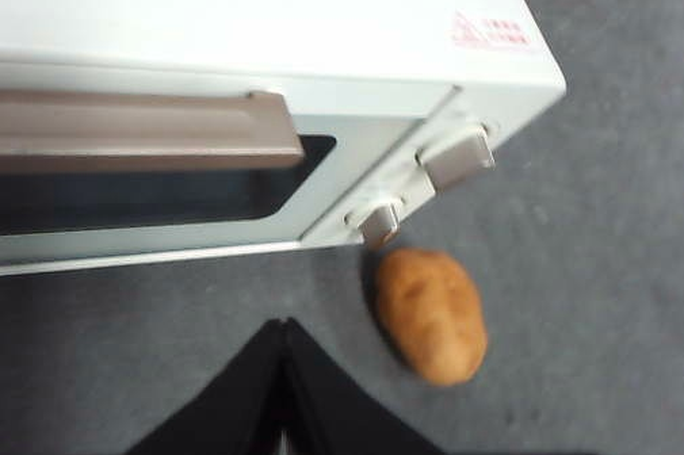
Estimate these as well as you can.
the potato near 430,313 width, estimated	2.5 in.
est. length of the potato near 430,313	3.7 in.
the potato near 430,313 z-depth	15.6 in.
